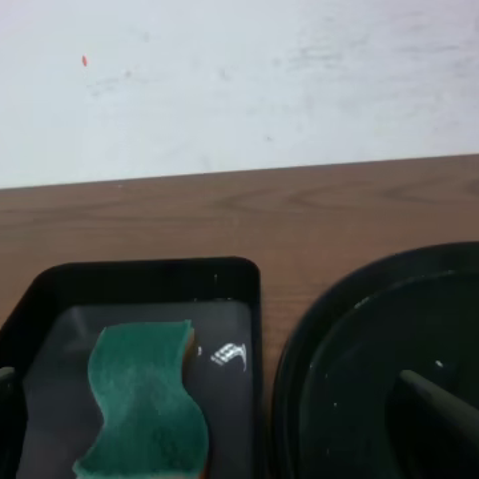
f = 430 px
**Question:** Would you say the sponge seen at (144,391) is left or right of the gripper?
**Answer:** Left.

**Question:** Would the sponge seen at (144,391) remain out ahead of the end effector after it moves 9 cm forward?
**Answer:** Yes.

